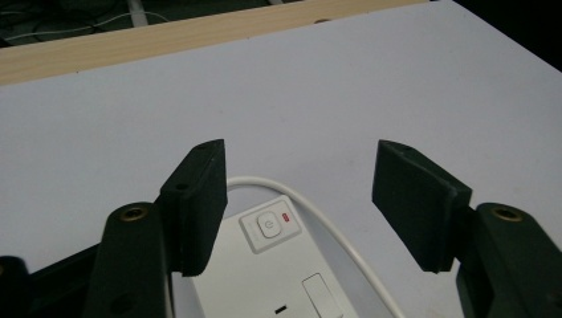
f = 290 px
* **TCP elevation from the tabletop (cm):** 12.7
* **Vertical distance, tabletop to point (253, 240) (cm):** 2.7
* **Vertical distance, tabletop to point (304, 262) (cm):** 2.5
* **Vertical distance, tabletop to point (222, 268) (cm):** 2.4
